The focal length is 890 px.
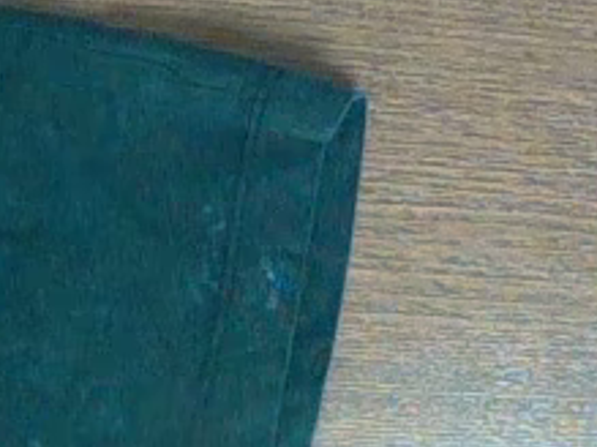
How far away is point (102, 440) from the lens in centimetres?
25.1

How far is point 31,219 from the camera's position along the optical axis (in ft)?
0.82

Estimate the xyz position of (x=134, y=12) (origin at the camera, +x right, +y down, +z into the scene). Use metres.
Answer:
(-0.048, -0.063, 0.258)

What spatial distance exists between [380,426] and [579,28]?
133 mm

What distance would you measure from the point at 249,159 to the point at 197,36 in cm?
4.0

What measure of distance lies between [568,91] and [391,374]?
0.10m

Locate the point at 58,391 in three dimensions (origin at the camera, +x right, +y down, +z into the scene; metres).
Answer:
(-0.067, 0.046, 0.250)

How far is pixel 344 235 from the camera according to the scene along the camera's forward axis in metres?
0.26

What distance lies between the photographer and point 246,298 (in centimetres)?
25.4

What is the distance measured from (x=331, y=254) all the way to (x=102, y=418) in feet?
0.26

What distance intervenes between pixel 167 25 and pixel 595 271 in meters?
0.15

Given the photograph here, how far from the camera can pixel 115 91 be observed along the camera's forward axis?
252 millimetres

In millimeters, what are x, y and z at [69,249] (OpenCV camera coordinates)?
(-64, 7, 251)

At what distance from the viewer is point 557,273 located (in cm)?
26.3

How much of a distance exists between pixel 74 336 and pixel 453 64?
0.445ft

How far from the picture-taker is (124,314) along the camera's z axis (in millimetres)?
252

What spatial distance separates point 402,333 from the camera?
25.9 cm

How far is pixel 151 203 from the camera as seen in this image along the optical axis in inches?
9.94
